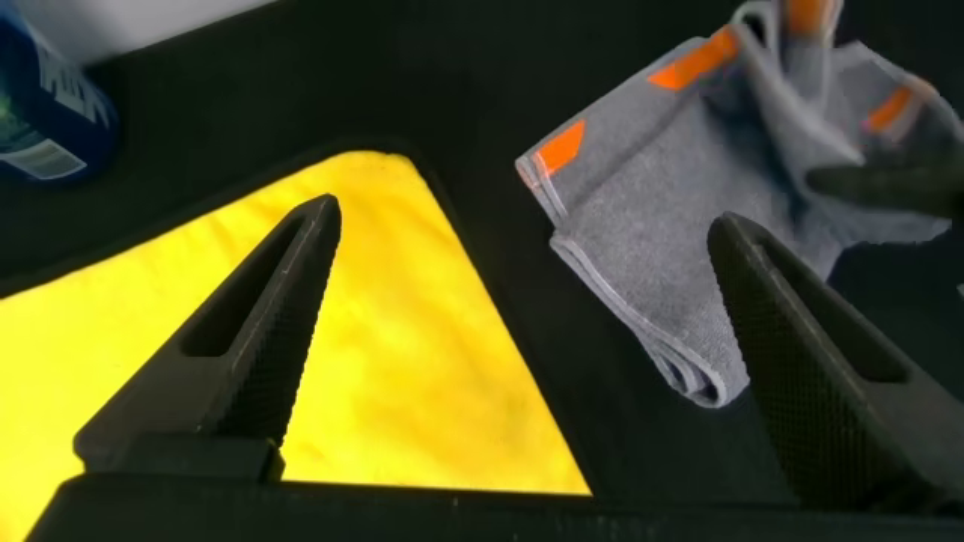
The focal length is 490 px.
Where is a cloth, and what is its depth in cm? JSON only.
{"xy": [684, 178], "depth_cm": 32.5}
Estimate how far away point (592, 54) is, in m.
0.34
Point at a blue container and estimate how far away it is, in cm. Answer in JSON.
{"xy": [57, 113], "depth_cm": 22.7}
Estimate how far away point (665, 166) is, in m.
0.32
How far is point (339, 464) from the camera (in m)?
0.25
